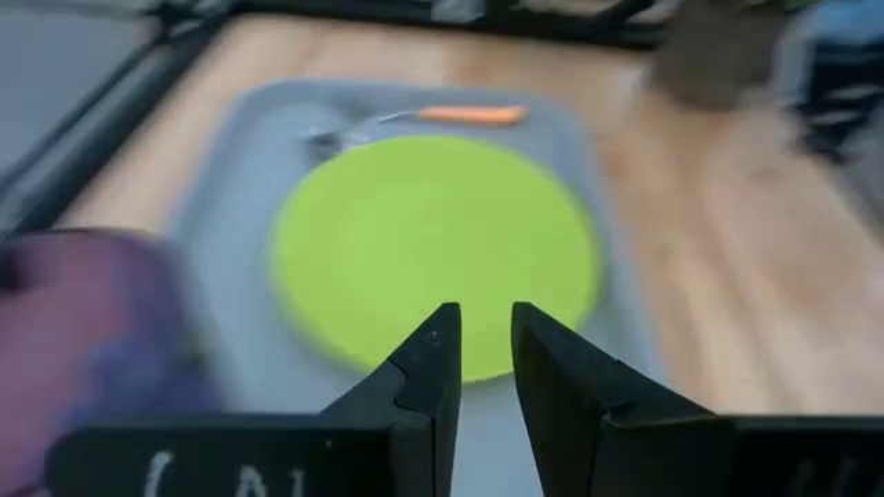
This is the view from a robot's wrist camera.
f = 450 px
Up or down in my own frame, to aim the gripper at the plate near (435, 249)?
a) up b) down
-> b
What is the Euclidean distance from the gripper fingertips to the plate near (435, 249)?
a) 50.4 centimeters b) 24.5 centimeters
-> b
